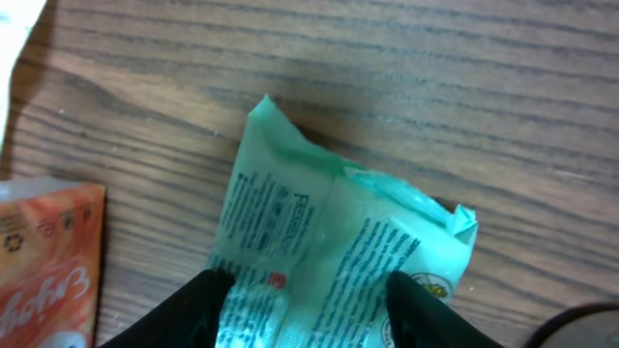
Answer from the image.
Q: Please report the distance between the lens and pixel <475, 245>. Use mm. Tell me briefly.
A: The camera is separated from pixel <475, 245> by 111 millimeters.
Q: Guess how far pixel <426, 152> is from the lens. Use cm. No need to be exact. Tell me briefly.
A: Pixel <426, 152> has a depth from the camera of 11 centimeters.
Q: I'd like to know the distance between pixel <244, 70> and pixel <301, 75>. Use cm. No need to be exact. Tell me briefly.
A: Measured point to point, pixel <244, 70> and pixel <301, 75> are 2 centimeters apart.
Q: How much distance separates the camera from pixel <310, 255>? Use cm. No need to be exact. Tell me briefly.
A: Measured from the camera, pixel <310, 255> is 10 centimeters away.
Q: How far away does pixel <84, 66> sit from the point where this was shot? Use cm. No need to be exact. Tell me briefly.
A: Pixel <84, 66> sits 11 centimeters from the camera.
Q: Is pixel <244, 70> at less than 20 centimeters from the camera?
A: yes
